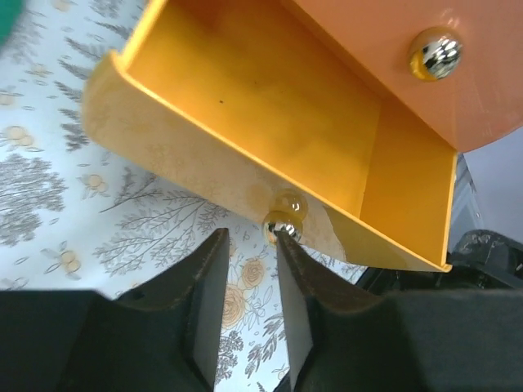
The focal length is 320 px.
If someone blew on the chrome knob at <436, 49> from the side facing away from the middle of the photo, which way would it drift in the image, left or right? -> left
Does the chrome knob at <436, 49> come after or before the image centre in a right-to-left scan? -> before
